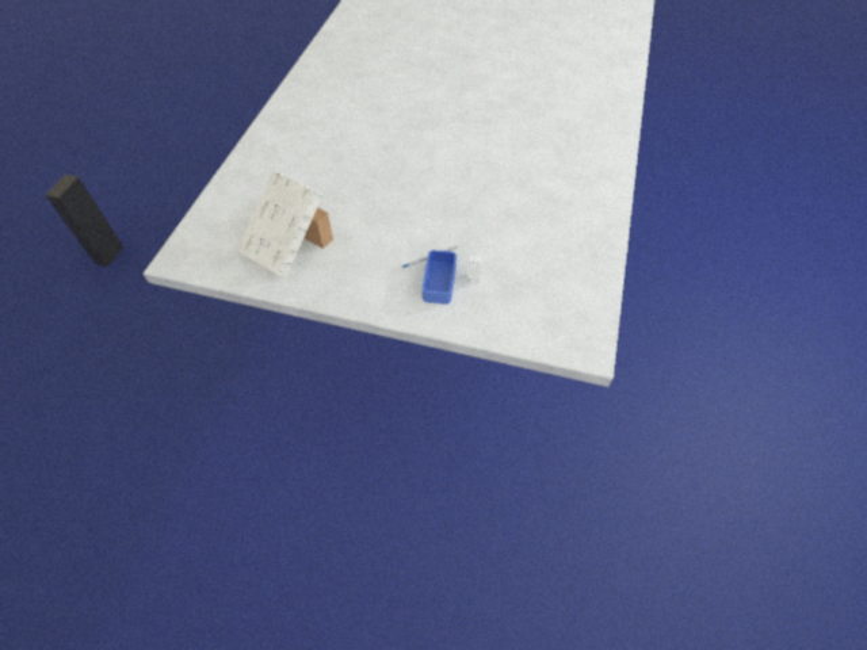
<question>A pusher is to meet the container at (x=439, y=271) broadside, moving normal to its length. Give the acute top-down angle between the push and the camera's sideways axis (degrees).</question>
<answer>8</answer>
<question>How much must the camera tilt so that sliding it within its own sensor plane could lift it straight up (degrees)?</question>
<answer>55</answer>
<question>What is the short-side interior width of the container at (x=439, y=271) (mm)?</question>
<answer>46</answer>
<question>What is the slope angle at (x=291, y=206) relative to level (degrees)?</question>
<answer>39</answer>
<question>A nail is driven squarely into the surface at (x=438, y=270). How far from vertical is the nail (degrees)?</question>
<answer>1</answer>
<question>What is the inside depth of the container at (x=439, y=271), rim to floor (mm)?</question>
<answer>27</answer>
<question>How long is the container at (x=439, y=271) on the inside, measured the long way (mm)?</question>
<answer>95</answer>
